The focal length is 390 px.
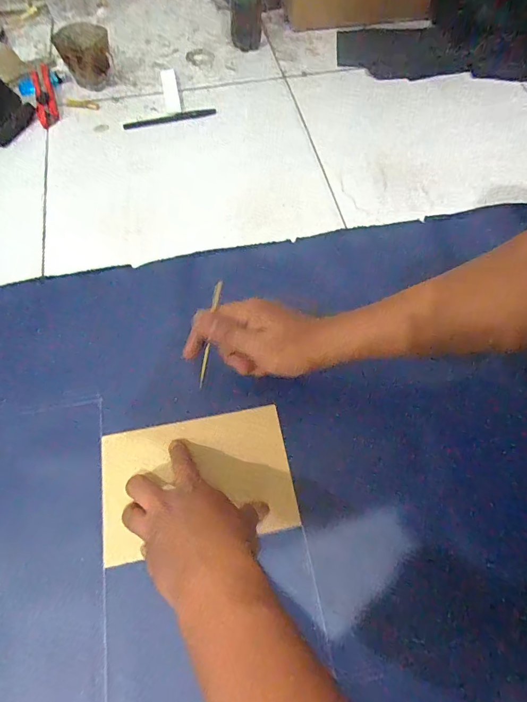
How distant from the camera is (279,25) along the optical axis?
2.444ft

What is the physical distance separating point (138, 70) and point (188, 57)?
0.297 feet

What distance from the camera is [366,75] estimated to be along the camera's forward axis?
672 millimetres

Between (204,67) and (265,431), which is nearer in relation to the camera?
(265,431)

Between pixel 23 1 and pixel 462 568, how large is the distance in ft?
3.786

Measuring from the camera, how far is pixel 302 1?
0.876 m

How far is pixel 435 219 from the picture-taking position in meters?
0.536

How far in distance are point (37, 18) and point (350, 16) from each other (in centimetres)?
63.9

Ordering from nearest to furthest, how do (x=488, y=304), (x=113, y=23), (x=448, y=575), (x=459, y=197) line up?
(x=488, y=304)
(x=448, y=575)
(x=459, y=197)
(x=113, y=23)

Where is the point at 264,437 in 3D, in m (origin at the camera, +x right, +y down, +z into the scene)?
(0.001, 0.090, 0.406)

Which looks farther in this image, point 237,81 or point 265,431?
point 237,81

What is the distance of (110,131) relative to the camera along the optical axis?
61.2 centimetres

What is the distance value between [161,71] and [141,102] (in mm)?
85

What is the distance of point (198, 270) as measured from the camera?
502 millimetres

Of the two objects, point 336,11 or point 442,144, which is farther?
point 336,11

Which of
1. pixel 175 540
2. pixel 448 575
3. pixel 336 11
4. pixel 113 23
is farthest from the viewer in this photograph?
pixel 336 11

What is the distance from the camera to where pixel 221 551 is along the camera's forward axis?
0.807 feet

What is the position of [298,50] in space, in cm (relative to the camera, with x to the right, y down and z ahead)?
(6.4, -54.4, 70.7)

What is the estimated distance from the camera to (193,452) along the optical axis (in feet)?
1.301

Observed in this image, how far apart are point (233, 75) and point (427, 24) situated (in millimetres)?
405

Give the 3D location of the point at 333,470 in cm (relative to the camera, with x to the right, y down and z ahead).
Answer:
(7.3, 12.6, 41.0)

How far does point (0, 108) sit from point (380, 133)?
565mm

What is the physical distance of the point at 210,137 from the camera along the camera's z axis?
637 millimetres
